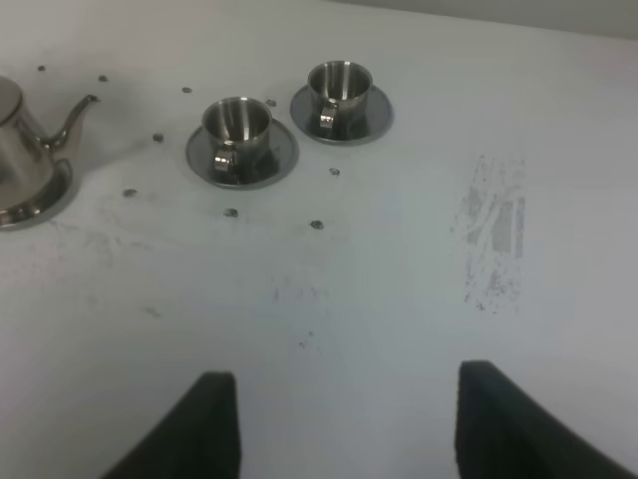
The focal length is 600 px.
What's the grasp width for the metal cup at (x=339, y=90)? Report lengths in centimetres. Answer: 4.8 centimetres
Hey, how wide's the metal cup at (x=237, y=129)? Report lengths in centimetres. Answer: 5.4 centimetres
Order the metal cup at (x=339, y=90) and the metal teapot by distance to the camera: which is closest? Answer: The metal teapot
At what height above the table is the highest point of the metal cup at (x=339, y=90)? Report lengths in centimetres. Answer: 4.0 centimetres
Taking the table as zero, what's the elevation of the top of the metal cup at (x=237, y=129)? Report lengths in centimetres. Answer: 4.2 centimetres
